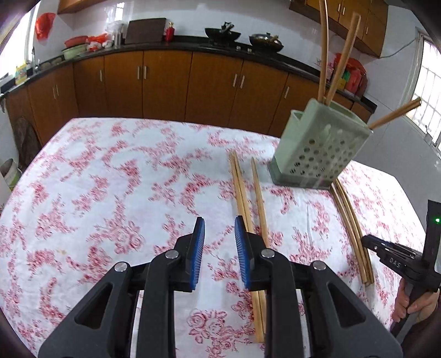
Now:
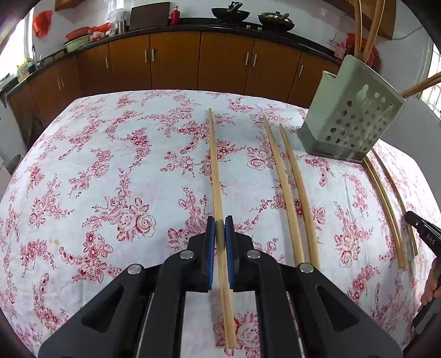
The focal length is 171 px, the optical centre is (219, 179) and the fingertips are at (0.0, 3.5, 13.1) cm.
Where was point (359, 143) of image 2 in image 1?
[324, 173]
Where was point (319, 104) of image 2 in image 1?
[286, 141]
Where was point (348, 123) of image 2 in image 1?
[311, 158]
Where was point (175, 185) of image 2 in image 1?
[160, 212]
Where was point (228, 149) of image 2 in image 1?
[203, 182]
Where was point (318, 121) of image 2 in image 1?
[284, 156]
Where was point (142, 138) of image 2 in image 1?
[133, 170]
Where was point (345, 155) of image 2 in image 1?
[311, 184]
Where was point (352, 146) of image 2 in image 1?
[318, 175]
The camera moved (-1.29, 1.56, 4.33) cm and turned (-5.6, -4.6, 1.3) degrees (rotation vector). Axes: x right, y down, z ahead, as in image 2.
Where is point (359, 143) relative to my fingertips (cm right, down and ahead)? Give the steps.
Same point in image 1: (324, 173)
Lens distortion: too large to triangulate
Estimated depth: about 18.5 cm
Right of the camera: about 20.5 cm
Down from the camera: about -5.2 cm
From the fingertips = (right, down, depth) - fingertips = (20.5, -5.2, 18.5) - (0.0, 3.5, 13.1) = (20.5, -8.7, 5.4) cm
Between the fingers? no
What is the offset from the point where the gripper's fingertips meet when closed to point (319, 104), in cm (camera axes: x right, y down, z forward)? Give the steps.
Same point in image 1: (286, 141)
Lens distortion: too large to triangulate
Estimated depth: about 17.3 cm
Right of the camera: about 12.6 cm
Down from the camera: about -9.4 cm
From the fingertips = (right, down, depth) - fingertips = (12.6, -9.4, 17.3) - (0.0, 3.5, 13.1) = (12.6, -12.9, 4.2) cm
Between the fingers? no
